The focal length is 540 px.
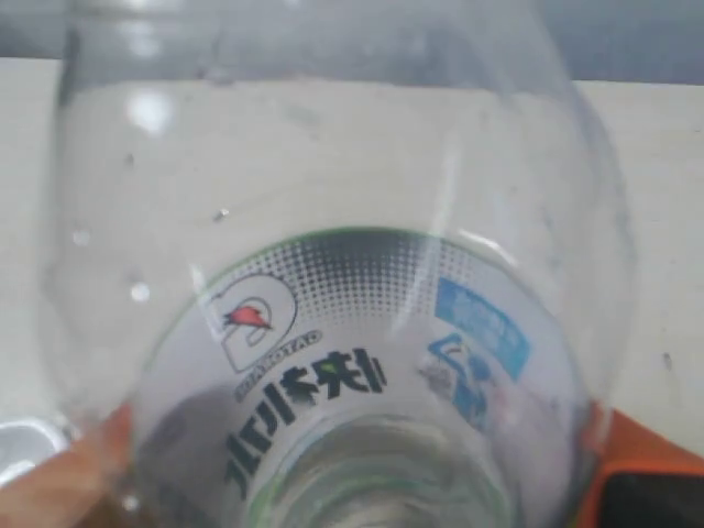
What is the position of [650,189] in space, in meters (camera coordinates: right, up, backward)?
(0.158, 0.028, -0.288)

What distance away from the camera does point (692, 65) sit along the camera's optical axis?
370 millimetres

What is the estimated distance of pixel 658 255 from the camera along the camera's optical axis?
10.44 inches

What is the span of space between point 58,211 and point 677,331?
1.139 feet

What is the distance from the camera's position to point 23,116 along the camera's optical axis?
40.9cm

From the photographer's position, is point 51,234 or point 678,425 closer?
point 678,425

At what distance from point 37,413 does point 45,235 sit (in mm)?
116

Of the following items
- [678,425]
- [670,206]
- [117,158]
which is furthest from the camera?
[117,158]

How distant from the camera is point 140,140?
1.218 ft

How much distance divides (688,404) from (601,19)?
25.4 centimetres

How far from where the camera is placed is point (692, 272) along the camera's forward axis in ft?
0.845

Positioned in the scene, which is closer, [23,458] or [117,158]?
[23,458]

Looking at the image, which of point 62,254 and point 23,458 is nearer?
point 23,458

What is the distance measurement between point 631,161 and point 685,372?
0.123 meters

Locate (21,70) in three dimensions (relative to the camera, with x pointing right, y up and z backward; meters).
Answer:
(-0.269, 0.140, -0.448)

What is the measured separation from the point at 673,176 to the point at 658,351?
0.346ft

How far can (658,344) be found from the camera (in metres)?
0.240

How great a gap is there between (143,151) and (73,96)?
9.3 cm

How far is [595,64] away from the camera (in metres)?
0.385

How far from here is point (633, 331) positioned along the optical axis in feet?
0.803

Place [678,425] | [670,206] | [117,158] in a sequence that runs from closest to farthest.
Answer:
[678,425]
[670,206]
[117,158]

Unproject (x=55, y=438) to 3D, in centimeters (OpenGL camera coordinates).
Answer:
(-13.0, -8.7, -24.2)

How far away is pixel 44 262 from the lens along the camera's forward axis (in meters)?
0.320
